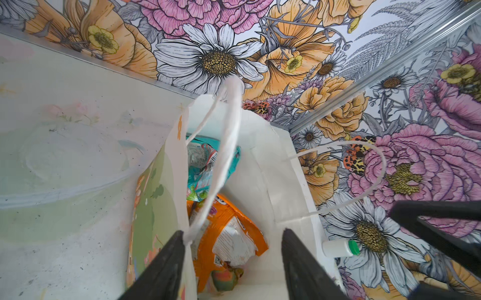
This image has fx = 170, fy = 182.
Relative to the end effector, the teal packet at (x=203, y=148) falls on the left.
Along the tool axis, the teal packet at (x=203, y=148) sits beyond the tool tip by 14.1 cm.
